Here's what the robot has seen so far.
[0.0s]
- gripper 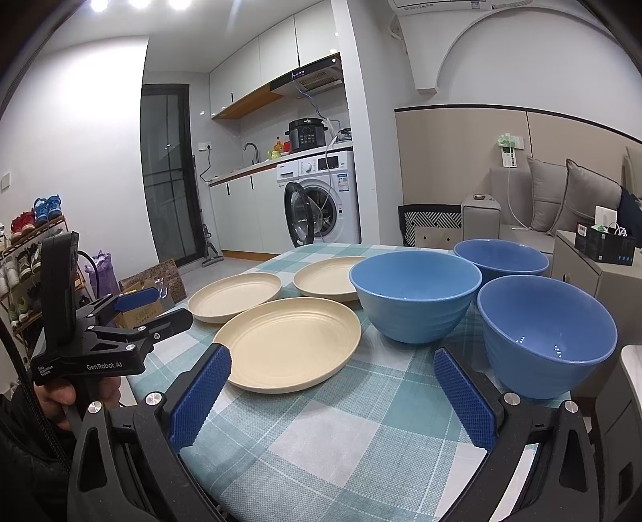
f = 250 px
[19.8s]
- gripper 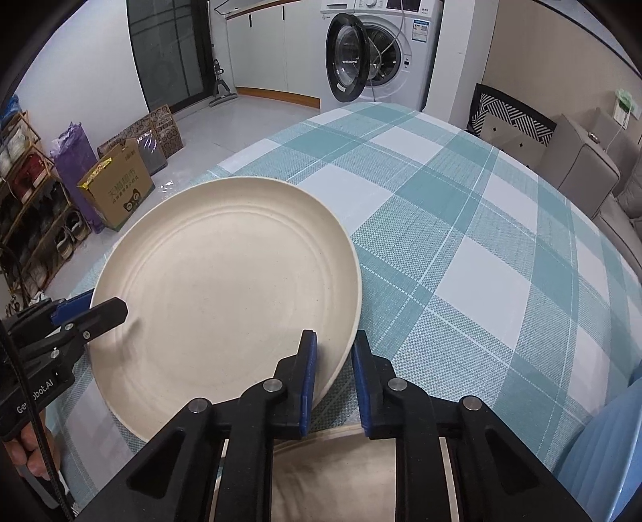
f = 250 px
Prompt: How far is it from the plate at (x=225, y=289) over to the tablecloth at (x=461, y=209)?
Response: 214 millimeters.

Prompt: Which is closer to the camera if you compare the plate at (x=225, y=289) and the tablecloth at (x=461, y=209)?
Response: The plate.

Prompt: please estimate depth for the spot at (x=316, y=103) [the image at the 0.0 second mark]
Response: 1903 millimeters.

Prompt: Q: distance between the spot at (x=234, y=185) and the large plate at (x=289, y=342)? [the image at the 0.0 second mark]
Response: 2246 millimeters.

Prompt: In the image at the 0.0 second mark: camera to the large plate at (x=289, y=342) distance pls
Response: 319 millimeters.

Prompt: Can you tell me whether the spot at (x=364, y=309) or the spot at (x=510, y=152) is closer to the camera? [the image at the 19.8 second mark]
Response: The spot at (x=364, y=309).

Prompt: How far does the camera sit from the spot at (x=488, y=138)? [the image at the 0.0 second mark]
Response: 1276 millimeters.

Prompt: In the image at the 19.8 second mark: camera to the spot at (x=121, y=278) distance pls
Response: 144 millimeters.

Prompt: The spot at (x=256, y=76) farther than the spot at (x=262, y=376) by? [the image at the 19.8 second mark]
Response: 1313 millimeters.

